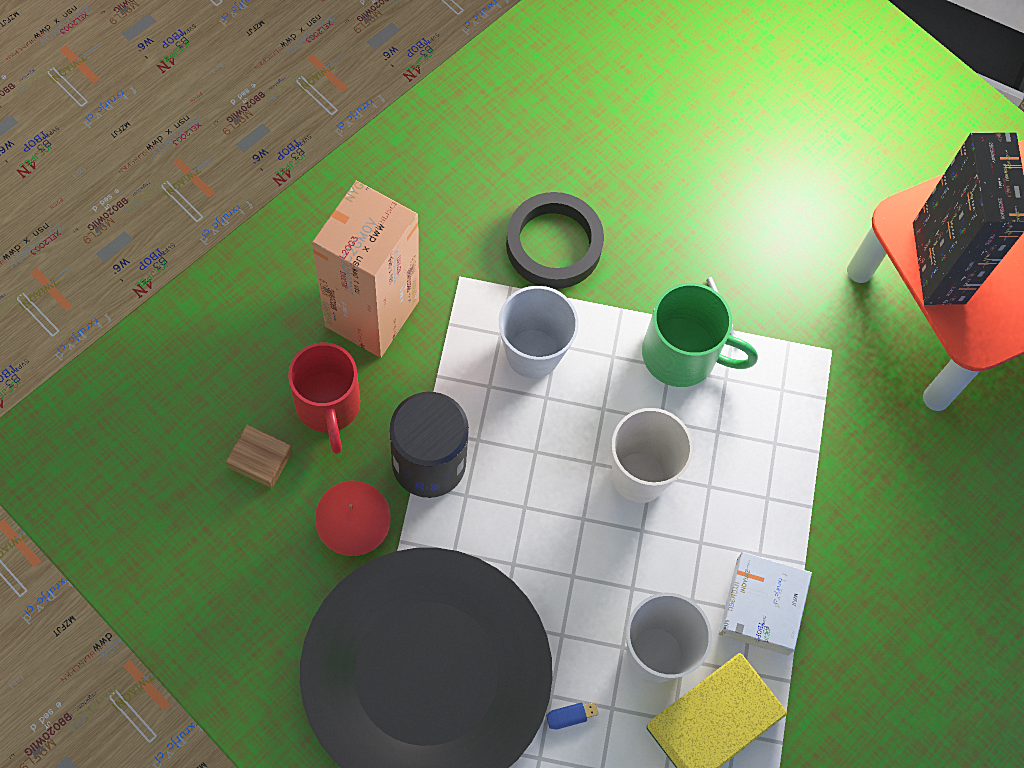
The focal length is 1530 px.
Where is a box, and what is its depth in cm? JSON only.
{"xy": [970, 218], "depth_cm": 135.6}
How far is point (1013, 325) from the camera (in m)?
1.48
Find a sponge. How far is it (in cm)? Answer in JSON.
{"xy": [717, 717], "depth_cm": 142.3}
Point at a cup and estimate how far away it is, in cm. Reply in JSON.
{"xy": [667, 637], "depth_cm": 148.1}
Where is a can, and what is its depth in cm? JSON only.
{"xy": [429, 444], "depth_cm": 142.8}
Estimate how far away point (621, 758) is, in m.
1.44
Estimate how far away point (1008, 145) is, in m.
1.35
